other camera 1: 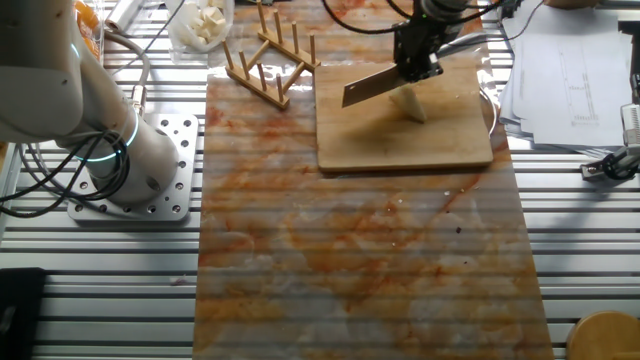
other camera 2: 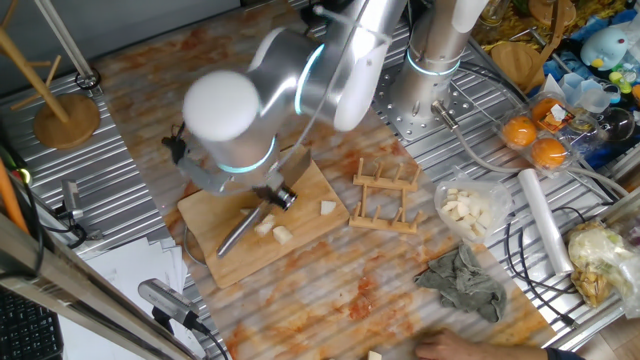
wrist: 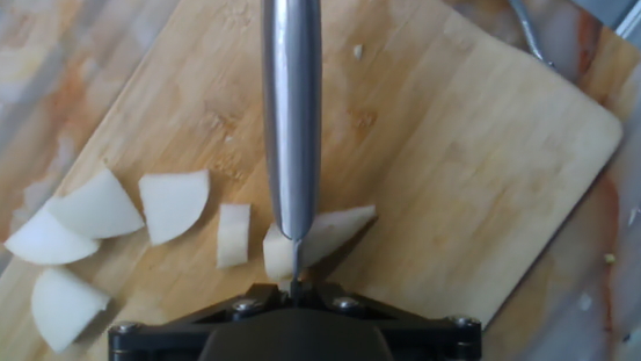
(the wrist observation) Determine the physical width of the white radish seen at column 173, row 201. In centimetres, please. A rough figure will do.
3
